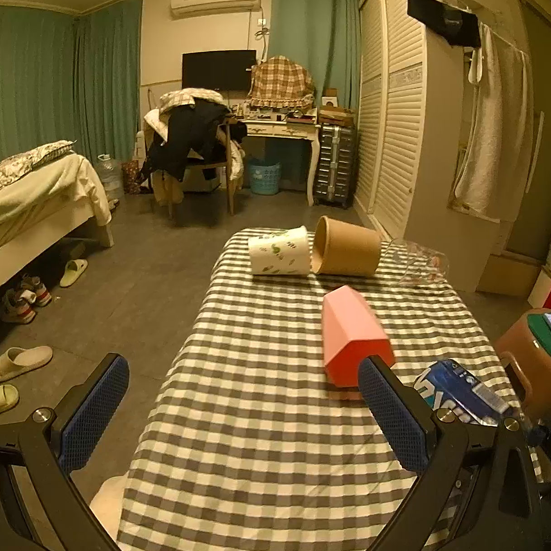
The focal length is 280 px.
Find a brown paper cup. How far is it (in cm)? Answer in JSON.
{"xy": [344, 248], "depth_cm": 36.1}
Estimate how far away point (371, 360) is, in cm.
10.1
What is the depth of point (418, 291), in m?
0.372
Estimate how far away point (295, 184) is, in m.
2.544
